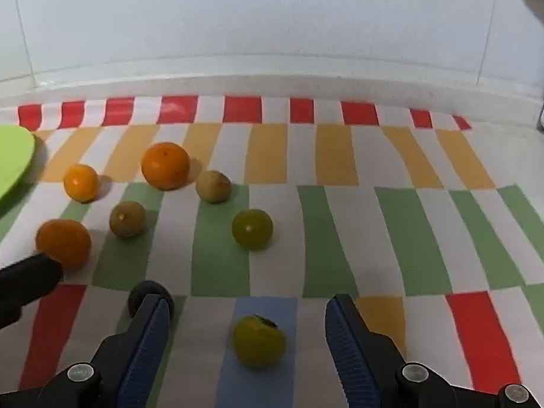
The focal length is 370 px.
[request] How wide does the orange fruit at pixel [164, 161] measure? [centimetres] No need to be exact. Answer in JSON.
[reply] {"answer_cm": 4}
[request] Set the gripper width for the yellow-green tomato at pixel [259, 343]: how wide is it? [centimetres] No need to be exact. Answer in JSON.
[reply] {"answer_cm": 3}
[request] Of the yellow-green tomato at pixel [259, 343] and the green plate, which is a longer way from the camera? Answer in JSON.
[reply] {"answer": "green plate"}
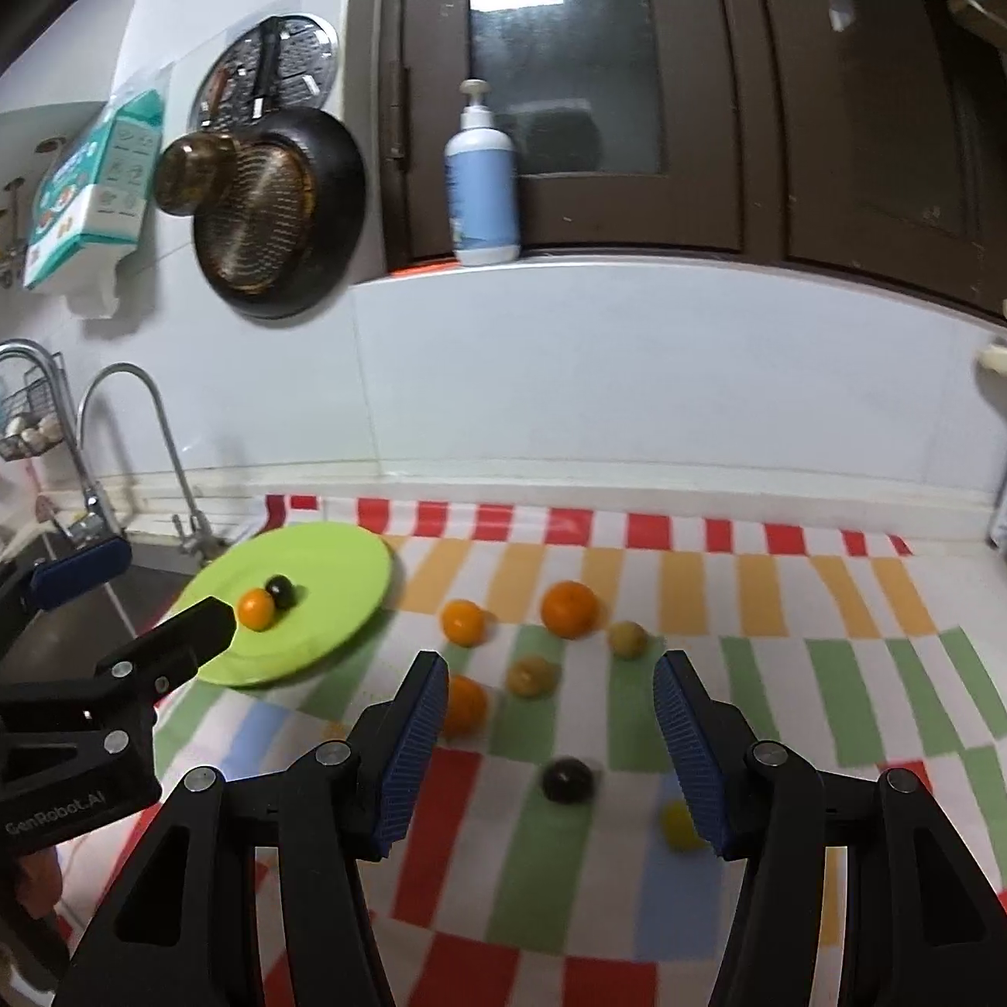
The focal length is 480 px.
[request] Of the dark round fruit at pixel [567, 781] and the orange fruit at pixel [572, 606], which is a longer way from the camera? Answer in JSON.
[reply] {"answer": "orange fruit"}
